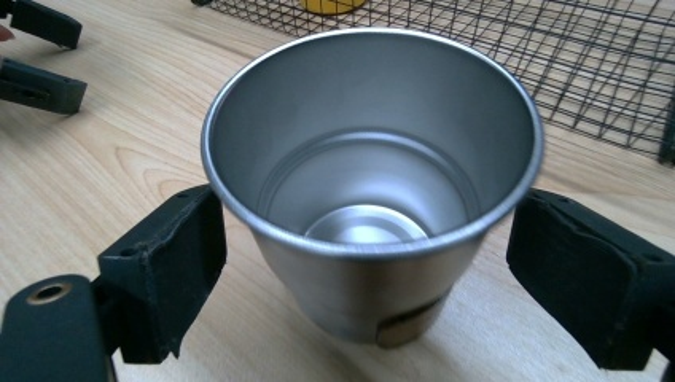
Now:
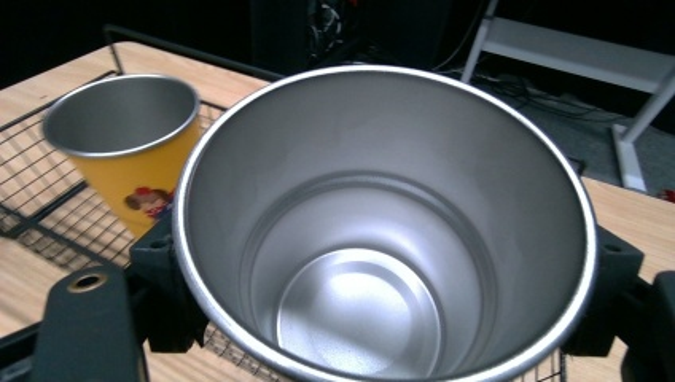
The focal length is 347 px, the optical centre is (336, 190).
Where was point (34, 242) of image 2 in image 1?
[216, 7]
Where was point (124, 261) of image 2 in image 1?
[290, 18]
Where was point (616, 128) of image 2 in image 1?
out of view
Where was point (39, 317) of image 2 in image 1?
[229, 44]
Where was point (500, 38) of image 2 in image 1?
out of view
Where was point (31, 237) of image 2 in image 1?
[213, 5]
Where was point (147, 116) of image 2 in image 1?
out of view
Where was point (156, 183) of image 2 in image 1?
out of view
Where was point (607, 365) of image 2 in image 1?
out of view
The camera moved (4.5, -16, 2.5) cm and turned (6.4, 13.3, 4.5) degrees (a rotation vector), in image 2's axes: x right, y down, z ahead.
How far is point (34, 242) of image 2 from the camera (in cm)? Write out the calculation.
Same point in image 1: (216, 7)
Lens distortion: small
Without the rotation = (216, 7) rotated by (-6.4, -13.3, -4.5) degrees = (111, 49)
Disparity in y = 49 - 242 = -193 px
Pixels from centre = 49 - 190 = -141 px
Depth = (focal length * move down - pixels from centre * move ahead) / disparity = (347 * (-16) - (-141) * 2.5) / (-193) = (-5552 - (-352.5)) / (-193) = -5199.5 / (-193) = 26.9 cm
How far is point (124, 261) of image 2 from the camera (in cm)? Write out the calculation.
Same point in image 1: (290, 18)
Lens distortion: small
Without the rotation = (290, 18) rotated by (-6.4, -13.3, -4.5) degrees = (196, 62)
Disparity in y = 62 - 261 = -199 px
Pixels from centre = 62 - 190 = -128 px
Depth = (focal length * move down - pixels from centre * move ahead) / disparity = (347 * (-16) - (-128) * 2.5) / (-199) = (-5552 - (-320)) / (-199) = -5232 / (-199) = 26.3 cm
